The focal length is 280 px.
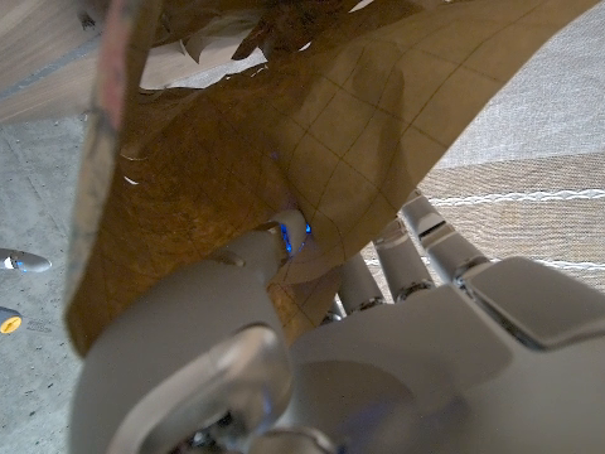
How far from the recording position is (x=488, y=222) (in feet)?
1.43

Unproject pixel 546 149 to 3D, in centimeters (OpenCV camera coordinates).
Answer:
(34.7, -10.1, 36.4)

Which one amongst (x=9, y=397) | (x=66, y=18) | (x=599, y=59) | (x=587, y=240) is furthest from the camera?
(x=9, y=397)

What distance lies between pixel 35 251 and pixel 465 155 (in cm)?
98.2

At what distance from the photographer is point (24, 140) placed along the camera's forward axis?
0.75m

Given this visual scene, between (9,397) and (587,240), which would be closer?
(587,240)

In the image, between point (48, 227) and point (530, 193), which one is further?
point (48, 227)

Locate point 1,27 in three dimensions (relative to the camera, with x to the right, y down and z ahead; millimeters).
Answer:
(-243, -150, 263)

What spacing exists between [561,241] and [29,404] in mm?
1170

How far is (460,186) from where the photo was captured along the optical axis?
43.7cm

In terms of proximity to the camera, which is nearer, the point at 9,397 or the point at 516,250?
the point at 516,250

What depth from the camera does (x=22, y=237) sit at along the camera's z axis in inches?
29.35

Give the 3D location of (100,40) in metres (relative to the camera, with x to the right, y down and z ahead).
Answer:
(-0.212, -0.181, 0.329)

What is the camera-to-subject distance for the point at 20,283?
741mm

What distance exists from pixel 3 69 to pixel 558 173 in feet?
2.34

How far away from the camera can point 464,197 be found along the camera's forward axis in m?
0.44

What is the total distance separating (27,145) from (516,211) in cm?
106.1

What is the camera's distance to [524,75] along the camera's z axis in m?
0.35

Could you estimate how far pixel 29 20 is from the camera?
0.26 metres

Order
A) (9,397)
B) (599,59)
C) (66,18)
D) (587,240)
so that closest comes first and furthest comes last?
(66,18), (599,59), (587,240), (9,397)

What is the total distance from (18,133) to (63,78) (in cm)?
44.1

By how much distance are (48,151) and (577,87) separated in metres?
1.09

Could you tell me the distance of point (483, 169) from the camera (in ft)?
1.35
